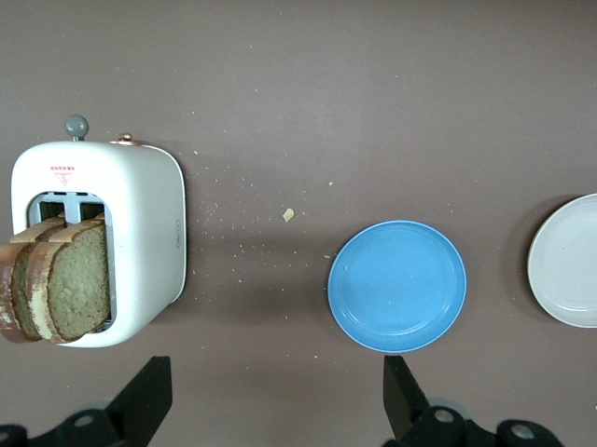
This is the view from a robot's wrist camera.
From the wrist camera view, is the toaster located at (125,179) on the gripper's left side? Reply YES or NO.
YES
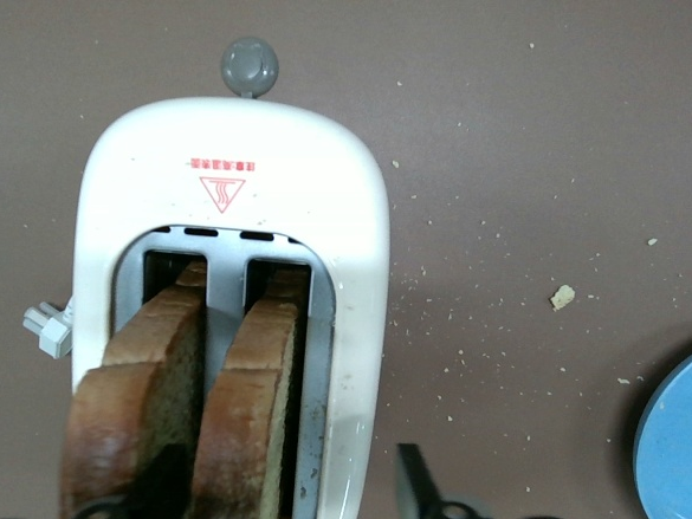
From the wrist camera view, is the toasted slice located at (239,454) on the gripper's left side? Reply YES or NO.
YES
